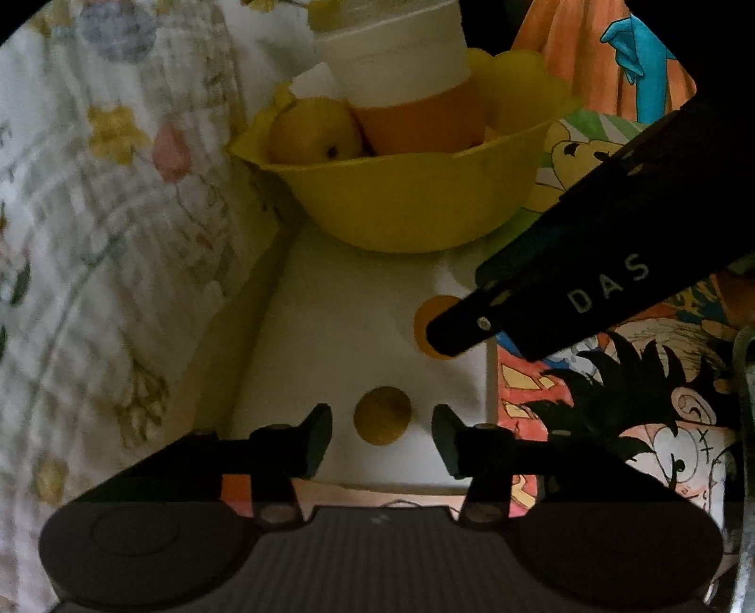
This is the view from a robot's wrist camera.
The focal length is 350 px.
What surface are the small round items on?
They are on a plain, pale, flat surface.

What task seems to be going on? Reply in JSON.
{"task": "picking up small round items with grippers"}

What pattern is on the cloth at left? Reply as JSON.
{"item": "quilted cloth", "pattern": "flowers on a pale background"}

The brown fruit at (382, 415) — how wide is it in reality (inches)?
1.3 in

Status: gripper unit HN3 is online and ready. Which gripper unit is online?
Unit HN3

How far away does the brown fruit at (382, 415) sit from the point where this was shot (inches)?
6.8 in

